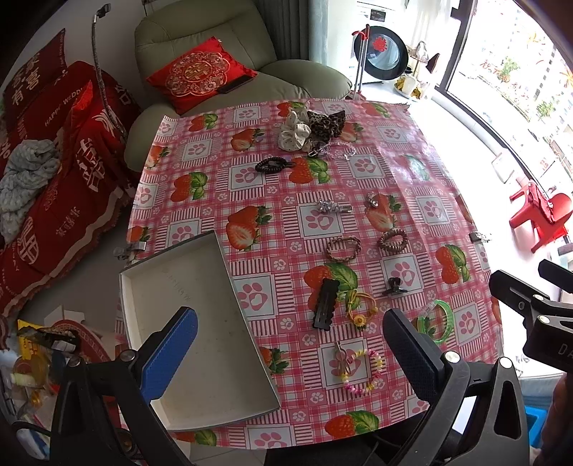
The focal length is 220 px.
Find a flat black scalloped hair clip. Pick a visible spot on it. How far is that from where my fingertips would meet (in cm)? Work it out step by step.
Where the fingertips would meet: at (288, 302), depth ≈ 13.1 cm
Flat black scalloped hair clip: at (324, 303), depth ≈ 32.0 cm
Ahead = object depth − fingertip depth = 32.0 − 13.1 = 18.9 cm
Right of the fingertips ≈ 5.4 cm
Down from the fingertips ≈ 5.2 cm
Distance = √(ahead² + right² + down²) = √(18.9² + 5.4² + 5.2²) = 20.3 cm
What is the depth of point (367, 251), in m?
0.359
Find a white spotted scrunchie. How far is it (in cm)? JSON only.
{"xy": [295, 134], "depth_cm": 43.0}
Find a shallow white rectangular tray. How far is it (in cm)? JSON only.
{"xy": [161, 287], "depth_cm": 33.4}
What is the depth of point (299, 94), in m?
0.710
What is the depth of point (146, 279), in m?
0.340
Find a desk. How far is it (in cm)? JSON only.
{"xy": [358, 172], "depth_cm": 43.0}
